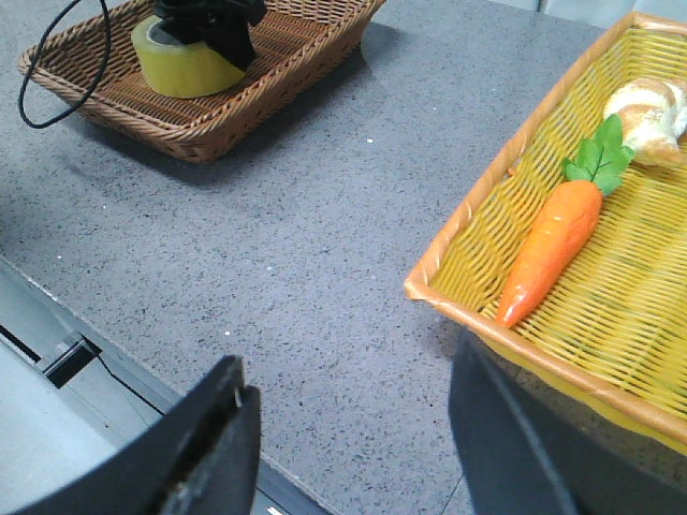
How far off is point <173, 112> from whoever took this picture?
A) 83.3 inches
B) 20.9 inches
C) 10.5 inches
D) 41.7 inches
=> B
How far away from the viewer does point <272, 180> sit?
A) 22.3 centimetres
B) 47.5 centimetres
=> B
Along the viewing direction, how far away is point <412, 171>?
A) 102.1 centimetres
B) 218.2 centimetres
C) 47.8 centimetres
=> C
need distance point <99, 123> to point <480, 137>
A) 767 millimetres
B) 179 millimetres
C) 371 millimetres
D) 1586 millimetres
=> C
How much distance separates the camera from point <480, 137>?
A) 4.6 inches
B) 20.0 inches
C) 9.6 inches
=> B
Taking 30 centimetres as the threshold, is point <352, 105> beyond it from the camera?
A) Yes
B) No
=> A
